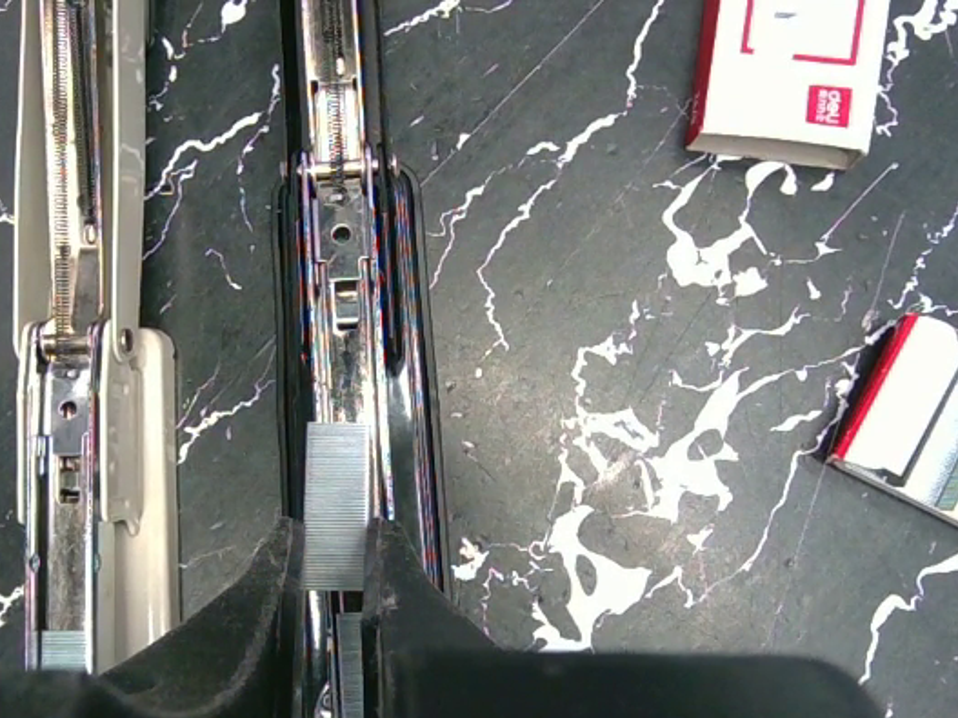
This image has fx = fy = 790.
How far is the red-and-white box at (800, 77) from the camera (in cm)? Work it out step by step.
Actual span ≈ 4.1 cm
Edge pixels: (698, 64), (879, 87)
Span in the image = √((879 − 698)² + (87 − 64)²) = 182 px
Depth = focal length × actual span ÷ span in the image = 790 × 4.1 ÷ 182 = 17.8 cm
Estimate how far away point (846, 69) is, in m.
0.18
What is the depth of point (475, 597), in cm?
19.5
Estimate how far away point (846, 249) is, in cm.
19.1
